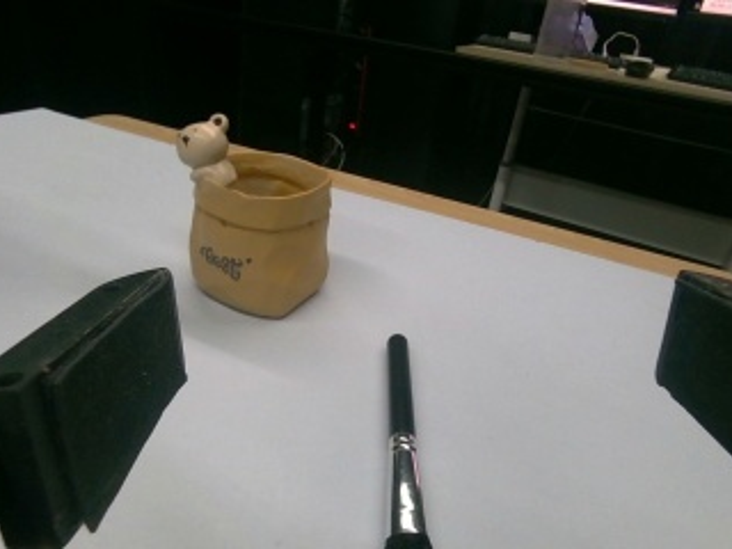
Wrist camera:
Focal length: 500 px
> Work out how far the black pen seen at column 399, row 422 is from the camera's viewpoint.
21.9 cm from the camera.
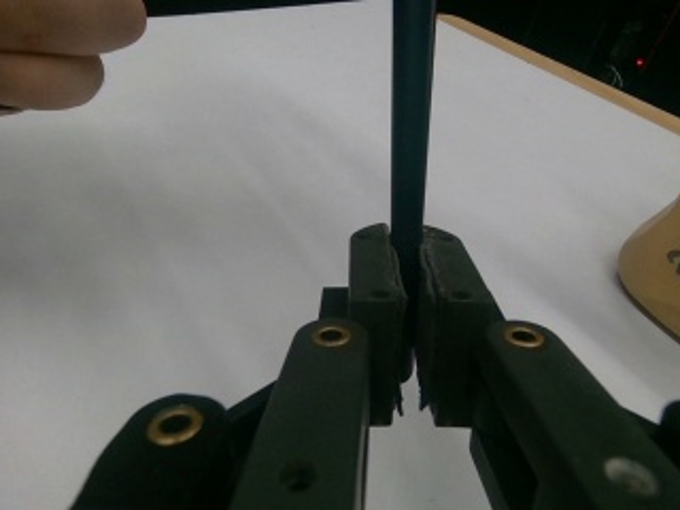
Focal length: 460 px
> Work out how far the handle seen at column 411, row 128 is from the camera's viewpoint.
7.4 cm from the camera.
